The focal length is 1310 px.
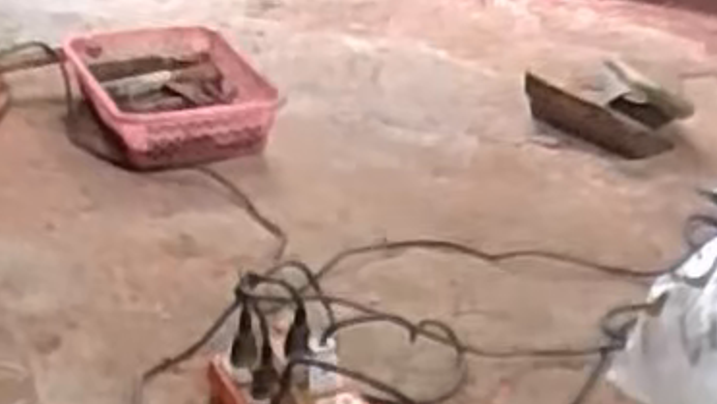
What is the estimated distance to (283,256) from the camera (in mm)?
1488

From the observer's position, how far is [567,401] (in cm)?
120.3

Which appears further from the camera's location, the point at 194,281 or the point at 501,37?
the point at 501,37

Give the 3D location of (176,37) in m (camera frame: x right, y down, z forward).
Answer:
(-0.248, -0.224, 1.802)

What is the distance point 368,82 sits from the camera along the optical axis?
1848 mm

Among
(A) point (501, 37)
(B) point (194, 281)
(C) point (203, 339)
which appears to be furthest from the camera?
(A) point (501, 37)

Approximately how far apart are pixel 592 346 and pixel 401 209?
29.0 cm

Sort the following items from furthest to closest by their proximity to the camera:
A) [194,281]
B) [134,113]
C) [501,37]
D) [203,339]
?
[501,37] → [134,113] → [194,281] → [203,339]

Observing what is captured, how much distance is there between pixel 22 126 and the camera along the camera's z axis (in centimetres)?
168.5

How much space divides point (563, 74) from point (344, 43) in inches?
13.51

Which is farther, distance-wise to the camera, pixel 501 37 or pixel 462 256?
pixel 501 37

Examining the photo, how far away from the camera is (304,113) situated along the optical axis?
184.1cm

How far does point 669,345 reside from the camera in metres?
1.137

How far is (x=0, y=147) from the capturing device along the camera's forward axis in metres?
1.604

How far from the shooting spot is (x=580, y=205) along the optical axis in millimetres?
1602

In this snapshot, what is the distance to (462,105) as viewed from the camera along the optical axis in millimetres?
1874

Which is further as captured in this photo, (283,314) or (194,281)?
(194,281)

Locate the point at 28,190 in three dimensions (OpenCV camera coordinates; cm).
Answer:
(-38.1, -1.3, 152.1)

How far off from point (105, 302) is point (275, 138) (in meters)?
0.546

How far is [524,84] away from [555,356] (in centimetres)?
70.1

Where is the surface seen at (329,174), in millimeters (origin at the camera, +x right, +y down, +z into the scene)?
(-37, -35, 1697)

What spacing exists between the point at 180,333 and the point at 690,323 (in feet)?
1.593

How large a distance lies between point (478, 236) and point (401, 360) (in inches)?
12.18
